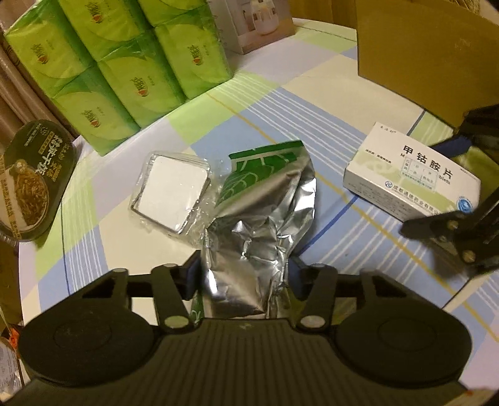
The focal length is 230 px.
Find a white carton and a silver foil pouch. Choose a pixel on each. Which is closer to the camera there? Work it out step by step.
White carton: at (395, 172), depth ≈ 15.0 cm
Silver foil pouch: at (264, 210), depth ≈ 12.8 cm
Compare the depths: 12.8 < 15.0
Closer: silver foil pouch
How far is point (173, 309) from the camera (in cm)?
6.7
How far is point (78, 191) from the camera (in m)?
0.281
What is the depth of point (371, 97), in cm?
23.5
